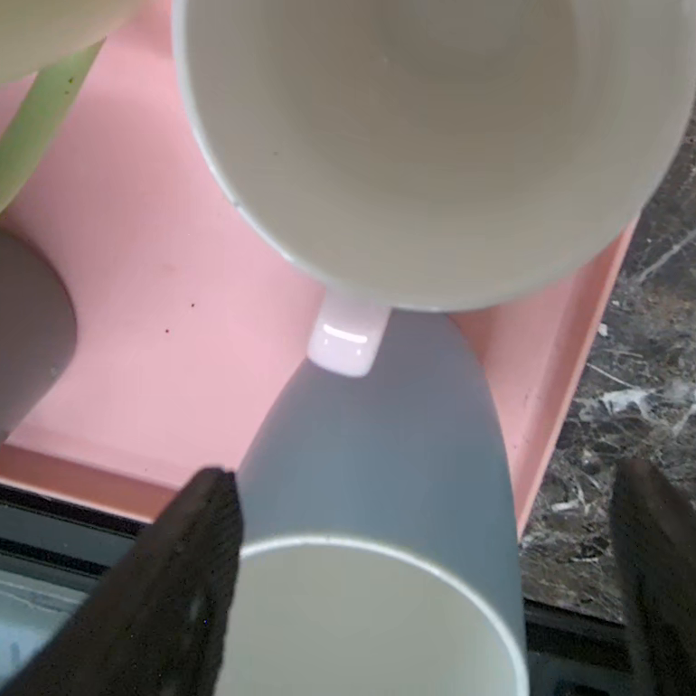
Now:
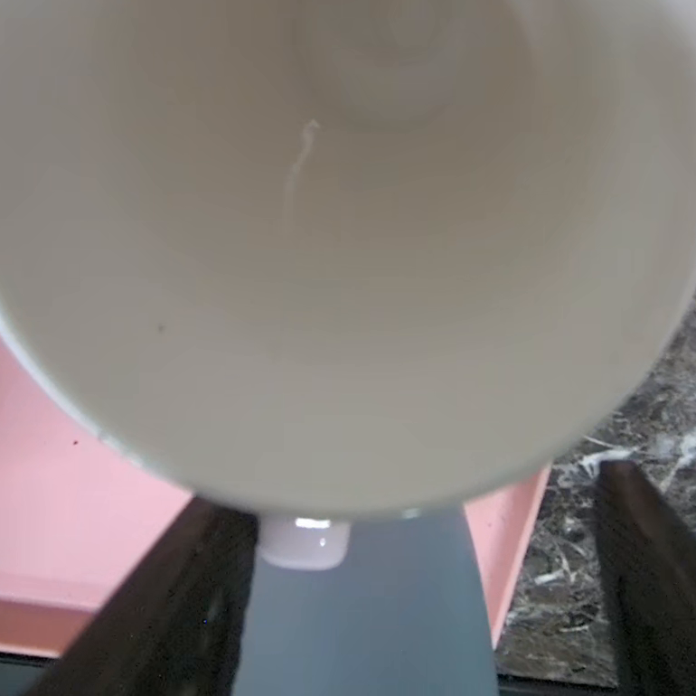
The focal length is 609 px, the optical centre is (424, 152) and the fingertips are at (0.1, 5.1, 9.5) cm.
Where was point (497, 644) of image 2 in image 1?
[518, 546]
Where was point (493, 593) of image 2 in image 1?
[518, 490]
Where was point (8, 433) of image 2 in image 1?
[112, 318]
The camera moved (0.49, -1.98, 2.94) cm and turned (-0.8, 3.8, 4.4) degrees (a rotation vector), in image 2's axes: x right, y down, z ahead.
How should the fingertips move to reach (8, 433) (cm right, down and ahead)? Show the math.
Match in image 1: (112, 318)
Lens distortion: small
Corrected for the turn = (112, 318) rotated by (0.8, -3.8, -4.4) degrees = (75, 341)
Parallax in y = 341 - 433 = -92 px
Pixels from centre = 341 - 152 = 189 px
Depth = (focal length * move down - pixels from centre * move ahead) / parallax = (609 * (-1.98) - 189 * 2.94) / (-92) = (-1205.82 - 555.66) / (-92) = -1761.48 / (-92) = 19.1 cm
Right of the camera ~ -13.0 cm
Down from the camera ~ 8.3 cm
Offset = (right, down, depth) - fingertips = (-13.0, 8.3, 19.1) - (0.1, 5.1, 9.5) = (-13.1, 3.2, 9.6) cm
Would the fingertips close on that exact spot? no
